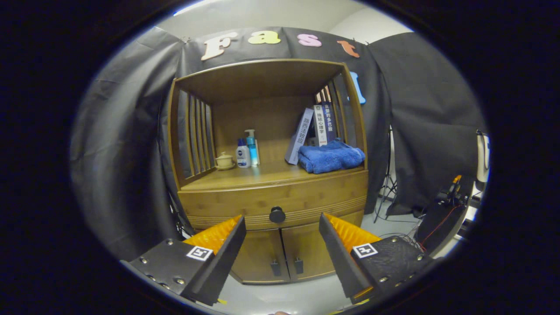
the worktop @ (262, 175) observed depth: 42.7 cm
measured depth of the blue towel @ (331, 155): 35.9 cm
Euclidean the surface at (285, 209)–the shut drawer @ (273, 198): 4.8 cm
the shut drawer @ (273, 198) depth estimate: 34.1 cm
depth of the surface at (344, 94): 75.1 cm
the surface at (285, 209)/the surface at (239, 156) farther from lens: the surface at (239, 156)
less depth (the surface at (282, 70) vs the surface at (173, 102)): the surface at (173, 102)
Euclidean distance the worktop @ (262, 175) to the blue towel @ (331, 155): 20.9 cm
